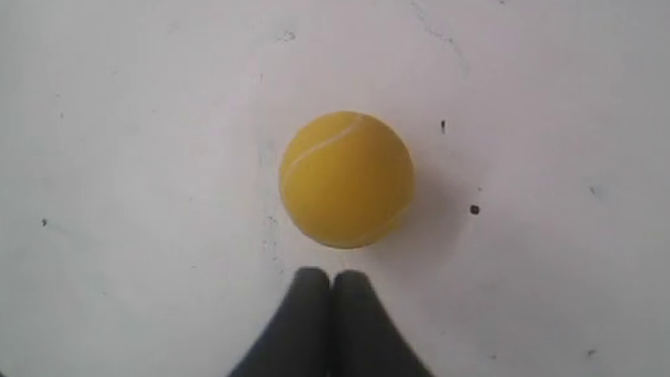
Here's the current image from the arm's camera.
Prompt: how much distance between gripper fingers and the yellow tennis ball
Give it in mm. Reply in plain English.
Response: roughly 133 mm

